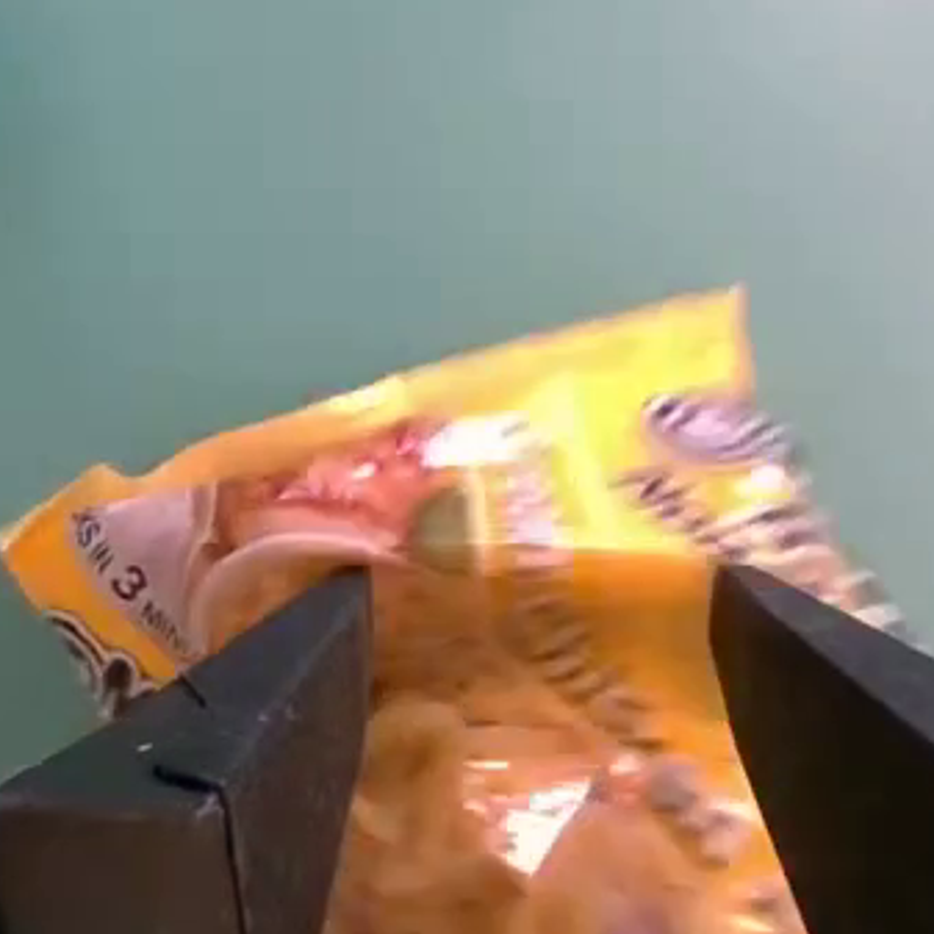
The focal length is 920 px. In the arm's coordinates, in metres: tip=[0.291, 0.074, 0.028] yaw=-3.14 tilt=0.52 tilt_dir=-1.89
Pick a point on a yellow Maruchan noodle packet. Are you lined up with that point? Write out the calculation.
Yellow Maruchan noodle packet: pixel (486, 591)
Where the gripper would land: (567, 625)
Error right in the picture ≈ -0.010 m
Error up in the picture ≈ 0.004 m
Picture right, in the arm's axes = (cos(yaw), sin(yaw)) = (cos(-3.14), sin(-3.14)) = (-1.000, -0.002)
Picture up, in the arm's axes = (-sin(yaw), cos(yaw)) = (0.002, -1.000)
Move = error right * picture right + error up * picture up = -0.010 * (-1.000, -0.002) + 0.004 * (0.002, -1.000) = (0.010, -0.004) m
Target = tip + move = (0.291, 0.074) + (0.010, -0.004) = (0.301, 0.070) m
Distance to move = sqrt(0.010^2 + (-0.004)^2) = 0.011 m
Lined up (within 0.02 m)? 0.011 < 0.02, so yes
